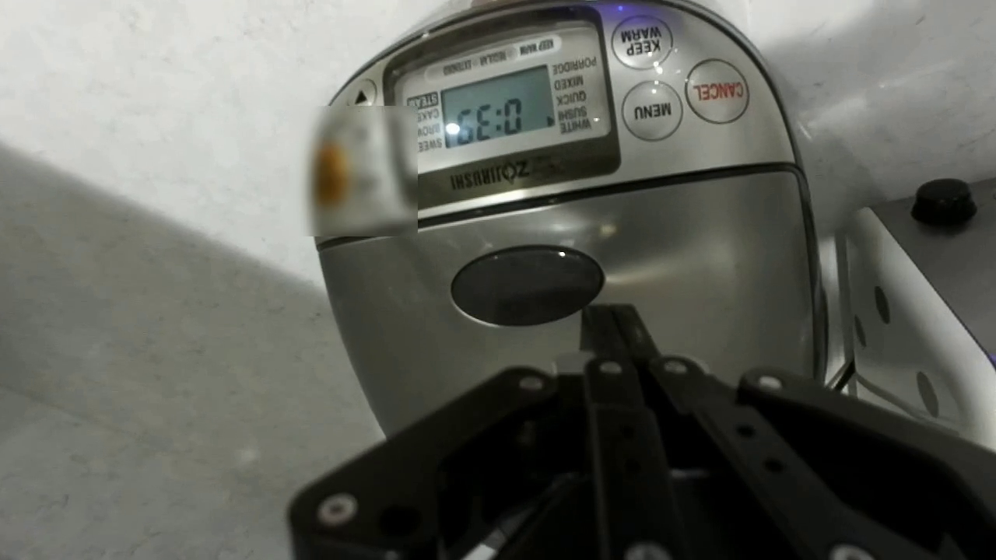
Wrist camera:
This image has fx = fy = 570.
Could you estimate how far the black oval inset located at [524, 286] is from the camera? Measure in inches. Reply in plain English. The distance from the camera to the black oval inset located at [524, 286] is 8.5 in.
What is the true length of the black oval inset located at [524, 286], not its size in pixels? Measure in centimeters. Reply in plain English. The estimated length of the black oval inset located at [524, 286] is 5.9 cm.
